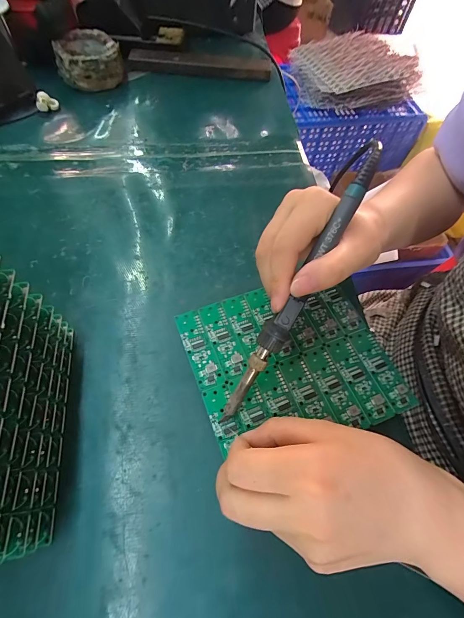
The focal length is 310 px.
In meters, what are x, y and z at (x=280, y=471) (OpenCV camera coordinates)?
(0.023, 0.080, 0.153)

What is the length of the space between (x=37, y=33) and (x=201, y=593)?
62.8cm

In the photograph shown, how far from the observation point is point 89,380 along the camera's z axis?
247 mm

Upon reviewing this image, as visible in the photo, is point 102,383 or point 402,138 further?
point 402,138

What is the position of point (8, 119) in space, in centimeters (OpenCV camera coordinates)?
(-27.8, -23.5, 38.7)

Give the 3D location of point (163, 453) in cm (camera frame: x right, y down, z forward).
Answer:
(-4.9, 10.4, 22.4)

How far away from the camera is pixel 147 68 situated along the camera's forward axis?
45.8cm

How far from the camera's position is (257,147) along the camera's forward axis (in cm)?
40.1

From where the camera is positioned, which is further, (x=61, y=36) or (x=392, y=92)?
(x=392, y=92)

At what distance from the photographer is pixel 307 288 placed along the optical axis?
193 mm

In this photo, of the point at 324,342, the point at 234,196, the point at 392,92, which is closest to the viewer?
the point at 324,342

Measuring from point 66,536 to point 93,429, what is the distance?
0.211 ft

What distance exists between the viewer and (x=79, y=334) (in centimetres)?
26.5

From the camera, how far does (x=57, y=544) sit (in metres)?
0.20

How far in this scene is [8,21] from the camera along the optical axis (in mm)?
405

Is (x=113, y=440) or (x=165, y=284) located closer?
(x=113, y=440)

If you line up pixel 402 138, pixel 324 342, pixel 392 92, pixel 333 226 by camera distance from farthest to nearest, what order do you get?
pixel 402 138, pixel 392 92, pixel 324 342, pixel 333 226

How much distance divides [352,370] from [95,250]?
0.26 metres

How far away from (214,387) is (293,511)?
0.11 m

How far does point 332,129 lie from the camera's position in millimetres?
1019

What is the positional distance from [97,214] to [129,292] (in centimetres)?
10.5

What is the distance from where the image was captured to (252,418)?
8.96 inches

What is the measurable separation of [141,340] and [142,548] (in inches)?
5.66
